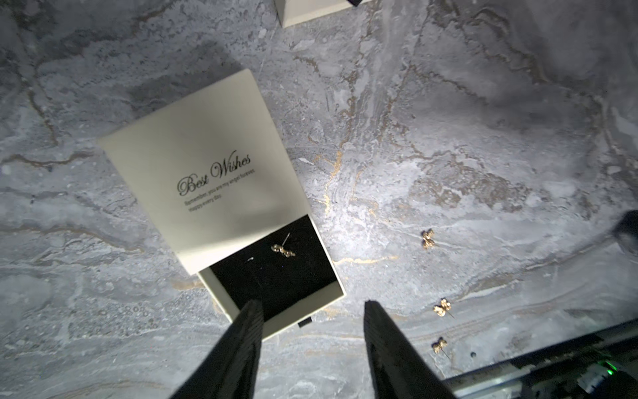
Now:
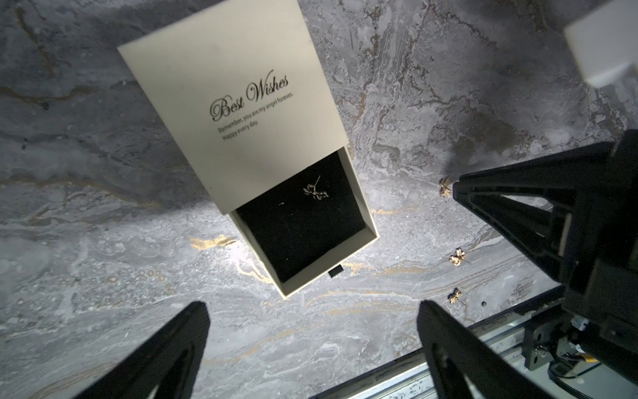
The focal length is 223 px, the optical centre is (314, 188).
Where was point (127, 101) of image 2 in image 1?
hidden
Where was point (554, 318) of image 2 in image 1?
[557, 375]
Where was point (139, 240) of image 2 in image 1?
[126, 281]
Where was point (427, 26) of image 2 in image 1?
[407, 86]
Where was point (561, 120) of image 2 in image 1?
[564, 172]
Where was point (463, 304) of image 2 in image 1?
[449, 353]
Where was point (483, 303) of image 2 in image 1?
[473, 354]
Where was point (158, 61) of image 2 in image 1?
[131, 147]
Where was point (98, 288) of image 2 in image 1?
[91, 320]
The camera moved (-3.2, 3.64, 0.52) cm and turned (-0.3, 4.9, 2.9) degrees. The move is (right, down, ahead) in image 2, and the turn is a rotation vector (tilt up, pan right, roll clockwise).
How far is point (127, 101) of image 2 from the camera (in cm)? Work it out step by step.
Match in image 1: hidden, so can't triangulate
Estimated depth ≈ 12.3 cm
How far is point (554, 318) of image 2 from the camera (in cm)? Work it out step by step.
Match in image 1: (557, 375)
Lens distortion: small, but non-square pixels can throw off triangulation
Estimated depth ≈ 27.9 cm
